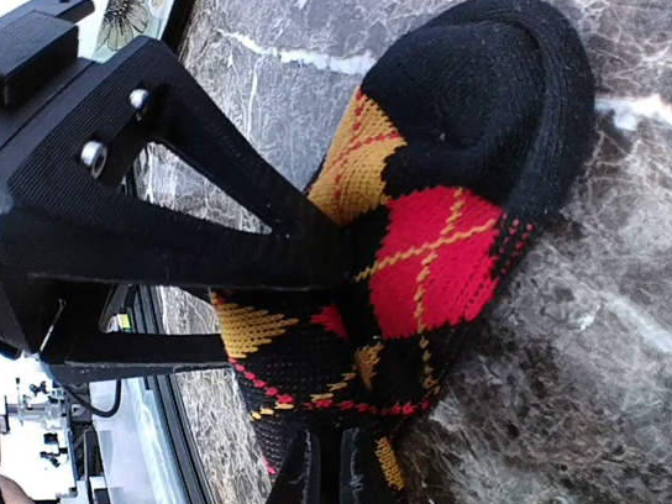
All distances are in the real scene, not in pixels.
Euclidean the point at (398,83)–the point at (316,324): 2 inches.
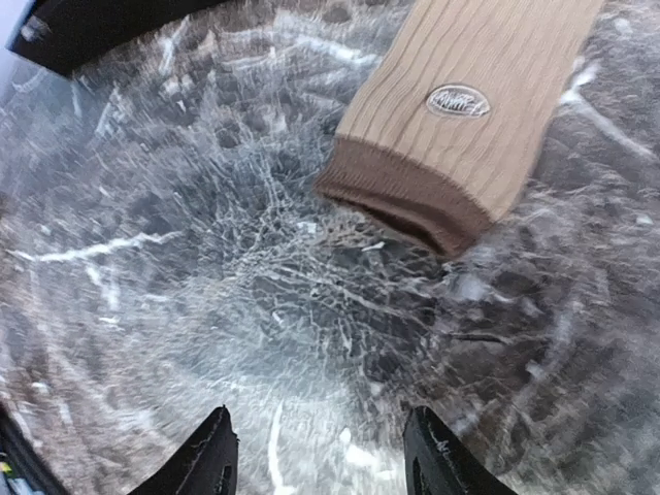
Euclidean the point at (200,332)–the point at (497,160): 6 inches.
